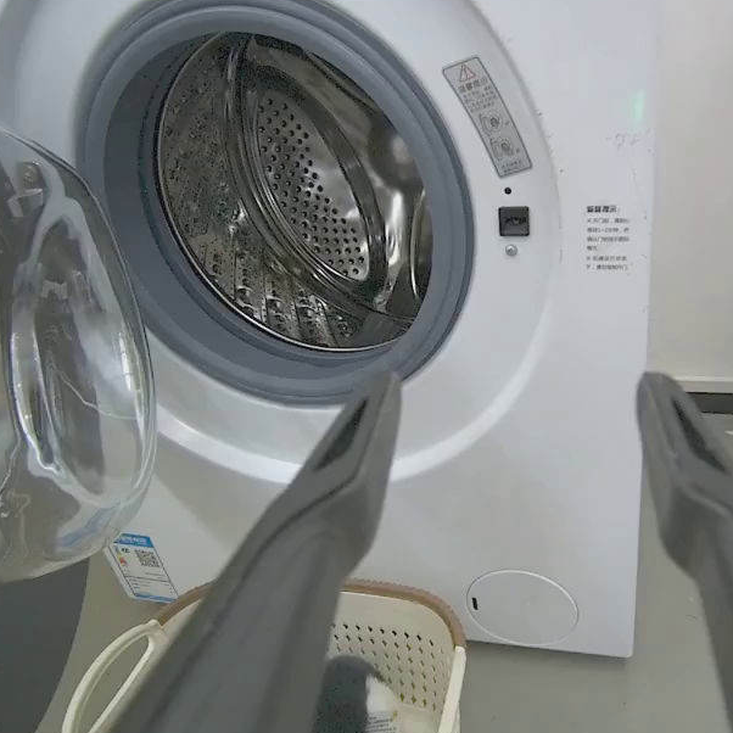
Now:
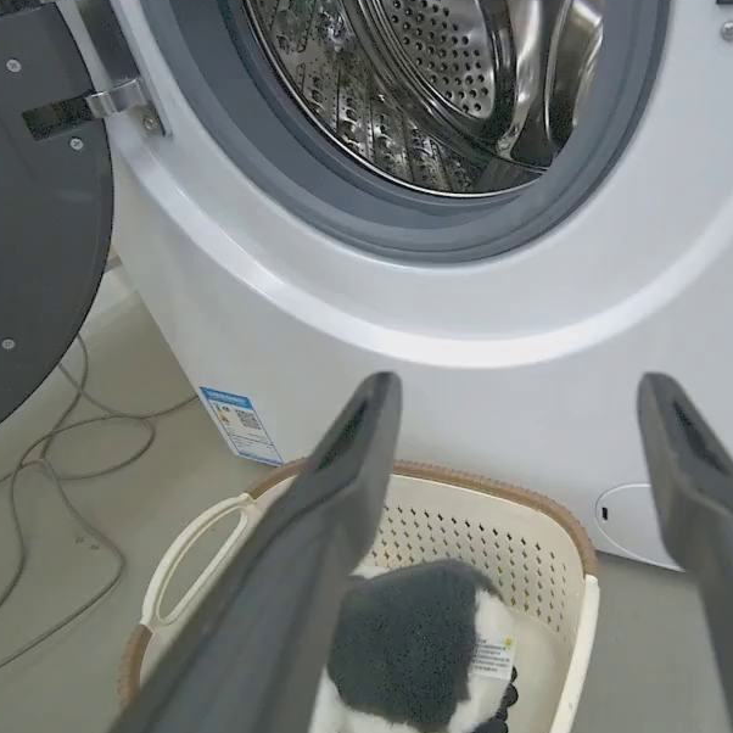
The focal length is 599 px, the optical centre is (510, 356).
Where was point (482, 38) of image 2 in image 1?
[357, 219]
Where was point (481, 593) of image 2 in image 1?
[371, 679]
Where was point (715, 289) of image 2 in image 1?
[526, 412]
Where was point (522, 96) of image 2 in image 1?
[393, 261]
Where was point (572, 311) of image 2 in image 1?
[431, 435]
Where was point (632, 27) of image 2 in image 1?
[451, 245]
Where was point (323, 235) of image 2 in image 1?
[227, 387]
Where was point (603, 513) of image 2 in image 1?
[473, 603]
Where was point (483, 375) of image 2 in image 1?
hidden
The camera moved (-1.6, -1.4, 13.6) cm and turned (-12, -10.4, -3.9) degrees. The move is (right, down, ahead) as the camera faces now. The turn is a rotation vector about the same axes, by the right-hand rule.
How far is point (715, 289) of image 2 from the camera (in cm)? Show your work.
Same point in image 1: (526, 412)
Lens distortion: small
With the camera's turn undone = (526, 412) rotated by (12, 10.4, 3.9) degrees = (637, 290)
Disparity in x = 637 - 715 = -78 px
Pixels from centre = 637 - 510 = 127 px
Depth = (focal length * move right - pixels from centre * move ahead) / disparity = (599 * (-1.6) - 127 * 13.6) / (-78) = (-958.4 - 1727.2) / (-78) = -2685.6 / (-78) = 34.4 cm
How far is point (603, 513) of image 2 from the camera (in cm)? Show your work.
Same point in image 1: (473, 603)
Lens distortion: small
With the camera's turn undone = (473, 603) rotated by (12, 10.4, 3.9) degrees = (570, 467)
Disparity in y = 467 - 513 = -46 px
Pixels from centre = 467 - 356 = 111 px
Depth = (focal length * move down - pixels from centre * move ahead) / disparity = (599 * (-1.4) - 111 * 13.6) / (-46) = (-838.6 - 1509.6) / (-46) = -2348.2 / (-46) = 51.0 cm
